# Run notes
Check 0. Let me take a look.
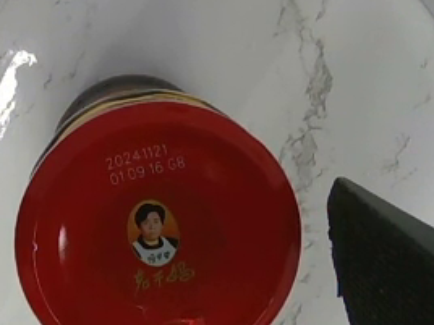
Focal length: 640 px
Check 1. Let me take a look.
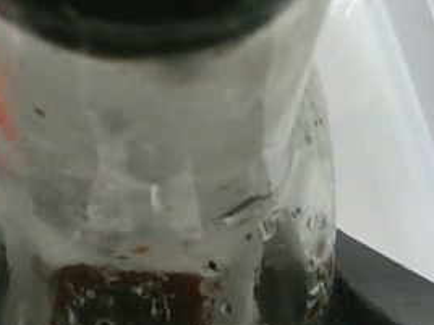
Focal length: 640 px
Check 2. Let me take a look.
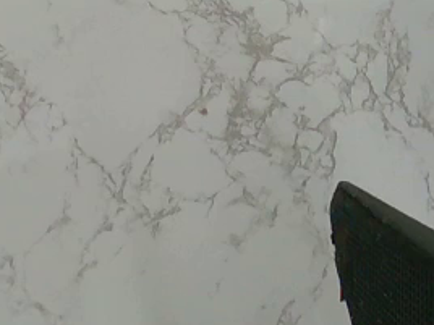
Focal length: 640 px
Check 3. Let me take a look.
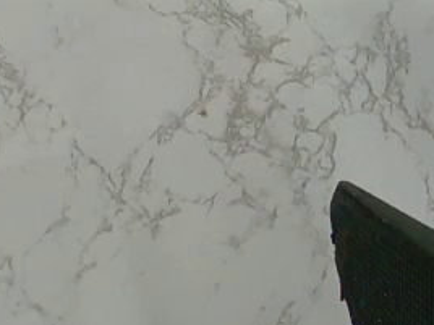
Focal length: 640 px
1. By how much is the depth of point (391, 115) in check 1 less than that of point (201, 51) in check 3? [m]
0.112 m.
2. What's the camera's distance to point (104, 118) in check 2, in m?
0.416 m.
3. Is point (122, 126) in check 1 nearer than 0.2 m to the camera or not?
Yes.
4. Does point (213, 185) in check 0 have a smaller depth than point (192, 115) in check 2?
Yes.
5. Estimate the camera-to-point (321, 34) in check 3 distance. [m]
0.451 m.
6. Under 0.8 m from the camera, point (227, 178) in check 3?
Yes.
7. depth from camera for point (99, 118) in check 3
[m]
0.415 m.
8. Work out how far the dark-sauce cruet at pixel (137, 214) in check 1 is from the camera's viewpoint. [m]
0.075 m.
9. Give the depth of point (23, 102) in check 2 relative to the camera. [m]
0.416 m.
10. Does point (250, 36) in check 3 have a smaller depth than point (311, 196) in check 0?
No.
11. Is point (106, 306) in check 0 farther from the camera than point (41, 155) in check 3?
No.
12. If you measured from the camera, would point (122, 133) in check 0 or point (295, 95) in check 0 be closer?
Point (122, 133) in check 0.
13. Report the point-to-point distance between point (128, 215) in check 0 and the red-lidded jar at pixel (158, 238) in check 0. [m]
0.008 m.
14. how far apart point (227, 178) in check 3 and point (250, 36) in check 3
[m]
0.109 m.
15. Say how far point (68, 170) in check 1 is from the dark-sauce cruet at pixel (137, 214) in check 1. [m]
0.010 m.
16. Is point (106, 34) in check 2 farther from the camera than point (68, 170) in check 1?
Yes.
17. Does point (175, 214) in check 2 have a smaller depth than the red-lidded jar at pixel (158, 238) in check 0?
No.
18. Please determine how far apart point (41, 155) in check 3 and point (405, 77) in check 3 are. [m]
0.249 m.
